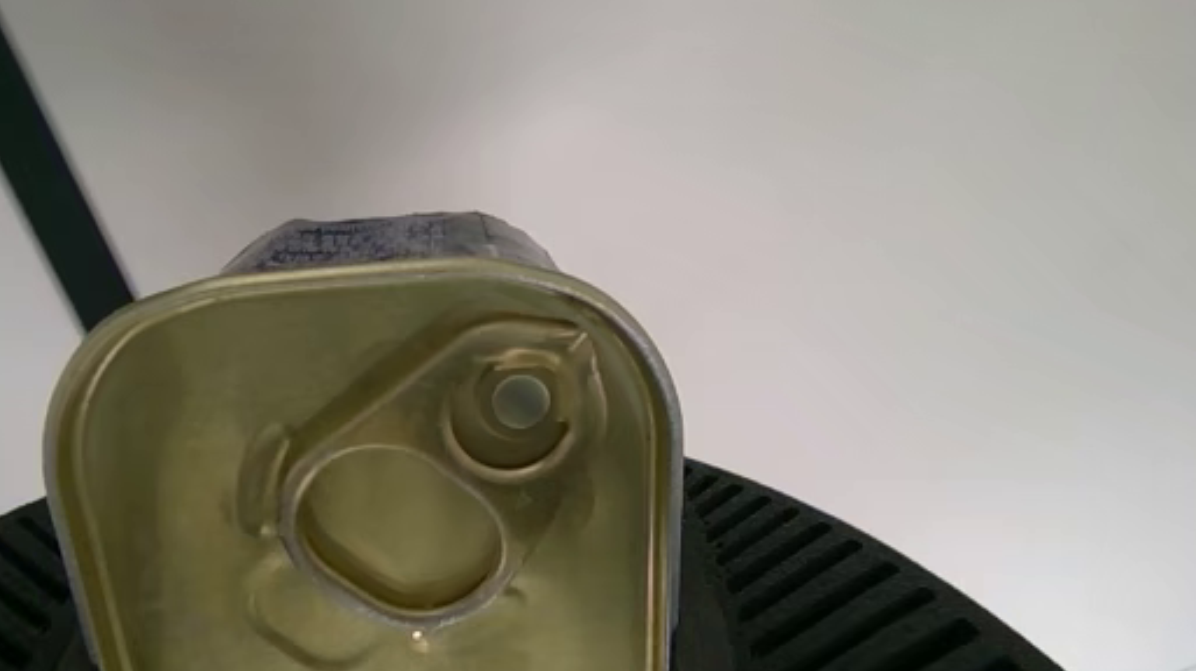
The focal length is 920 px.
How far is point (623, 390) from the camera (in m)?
0.080
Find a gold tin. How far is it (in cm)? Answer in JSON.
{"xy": [364, 502], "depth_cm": 8.1}
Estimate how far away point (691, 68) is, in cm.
23.2
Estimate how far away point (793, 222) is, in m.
0.242
